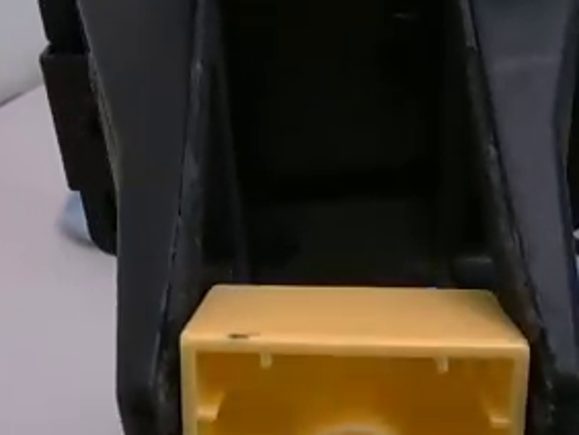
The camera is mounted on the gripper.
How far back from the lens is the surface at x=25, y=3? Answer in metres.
0.756
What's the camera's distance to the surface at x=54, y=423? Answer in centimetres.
40.4
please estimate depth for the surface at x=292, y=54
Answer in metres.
0.134
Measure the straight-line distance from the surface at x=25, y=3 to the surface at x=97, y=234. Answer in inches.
26.0
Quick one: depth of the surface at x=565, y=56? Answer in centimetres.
9.7
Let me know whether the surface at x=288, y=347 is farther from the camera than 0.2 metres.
No.
